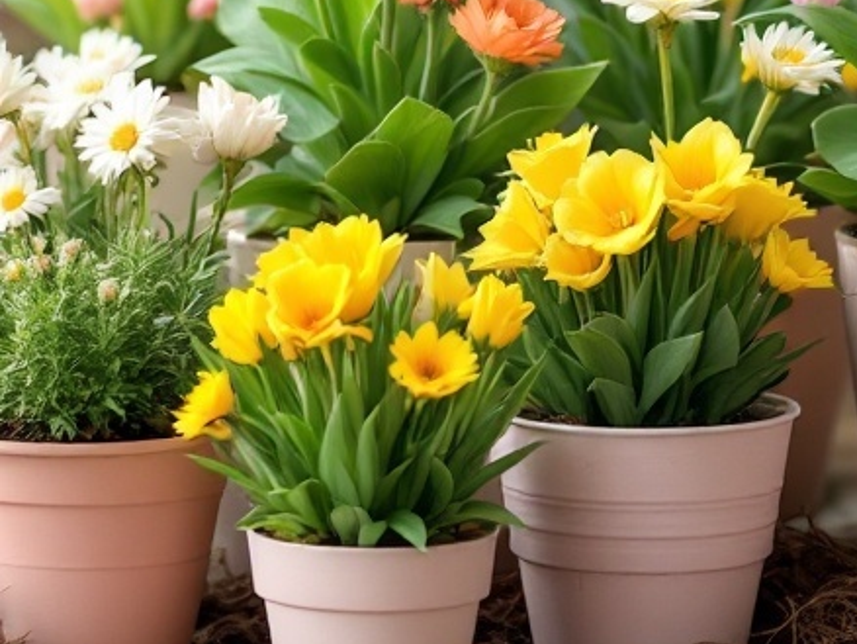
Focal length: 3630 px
<question>Can I get the width of the yellow daffodil located at (343,253)?</question>
<answer>Approx. 0.2 feet.</answer>
<question>What's the straight distance from the terracotta pot located at (646,545) over to the yellow daffodil located at (343,253)?</question>
<answer>Approx. 0.7 feet.</answer>
